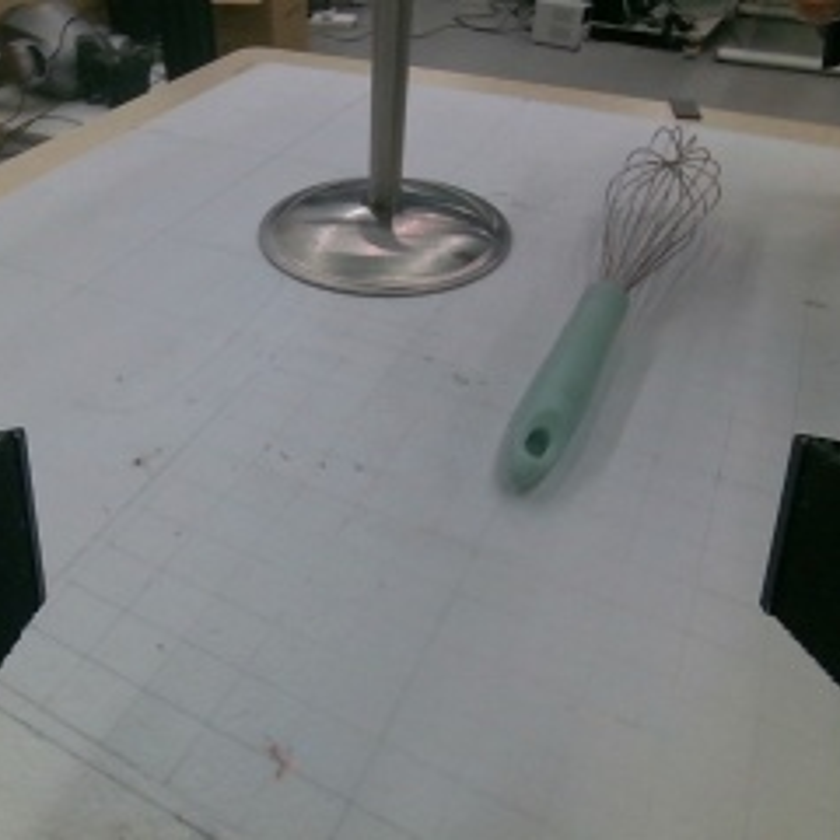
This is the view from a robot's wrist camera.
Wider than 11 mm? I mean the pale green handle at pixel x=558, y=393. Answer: Yes.
